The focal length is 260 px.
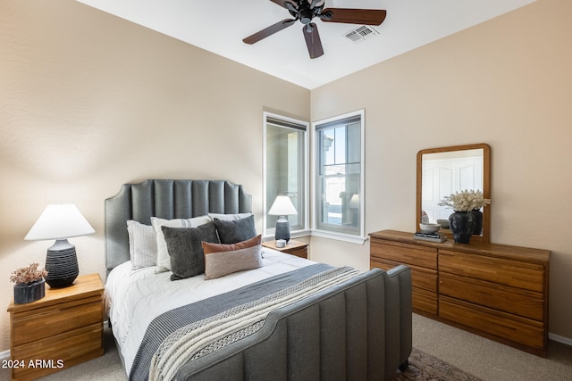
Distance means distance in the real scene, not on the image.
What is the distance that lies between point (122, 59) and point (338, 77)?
280 cm

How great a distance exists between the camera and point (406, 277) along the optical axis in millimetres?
1863

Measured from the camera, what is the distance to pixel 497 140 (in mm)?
2557

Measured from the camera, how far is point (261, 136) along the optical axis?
3.66 m

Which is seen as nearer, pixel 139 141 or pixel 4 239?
pixel 4 239

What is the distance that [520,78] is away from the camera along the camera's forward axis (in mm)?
2424

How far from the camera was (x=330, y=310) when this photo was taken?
1.29 metres

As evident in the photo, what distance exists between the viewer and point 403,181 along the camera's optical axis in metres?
3.24

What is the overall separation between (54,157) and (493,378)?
3881mm

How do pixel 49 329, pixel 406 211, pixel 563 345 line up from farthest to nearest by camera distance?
pixel 406 211 → pixel 563 345 → pixel 49 329

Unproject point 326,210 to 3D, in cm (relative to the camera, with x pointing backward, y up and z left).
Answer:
(-428, -33, -68)

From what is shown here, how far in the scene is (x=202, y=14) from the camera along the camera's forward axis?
2484 millimetres

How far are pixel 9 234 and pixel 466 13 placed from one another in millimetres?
4508

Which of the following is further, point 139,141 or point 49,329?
point 139,141

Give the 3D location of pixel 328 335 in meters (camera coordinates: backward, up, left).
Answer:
(-1.27, -0.72, -0.21)

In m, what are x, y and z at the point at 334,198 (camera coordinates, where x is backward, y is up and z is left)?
(-4.15, -0.13, -0.79)

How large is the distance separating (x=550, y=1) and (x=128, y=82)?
13.1 ft

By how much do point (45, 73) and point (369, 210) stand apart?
3740 mm

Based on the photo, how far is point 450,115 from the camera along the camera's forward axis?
9.37 feet

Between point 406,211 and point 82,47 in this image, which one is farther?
point 406,211

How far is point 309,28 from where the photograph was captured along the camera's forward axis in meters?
2.11

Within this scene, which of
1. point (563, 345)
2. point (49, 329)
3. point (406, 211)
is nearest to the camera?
point (49, 329)

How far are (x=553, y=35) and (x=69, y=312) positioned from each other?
463cm
